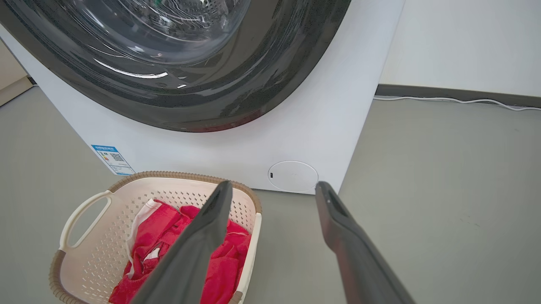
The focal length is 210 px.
Operator: Which object has the greater depth, point (154, 70) or the basket at (96, 252)?
Robot: The basket at (96, 252).
Operator: For this image, determine the depth of point (150, 12). No need to be exact.
Robot: About 266 mm.
Operator: Find the depth of point (50, 151). No need to be exact.
Robot: About 680 mm.
Operator: how far away is point (475, 264) from the camera in this shot
No need to be exact.
Robot: About 362 mm.
Operator: Guess how far point (387, 279) is from the lens. No need to be exact.
Robot: About 60 mm.
Operator: Identify the one closer to the camera: point (375, 162) or point (189, 148).
Robot: Point (189, 148).
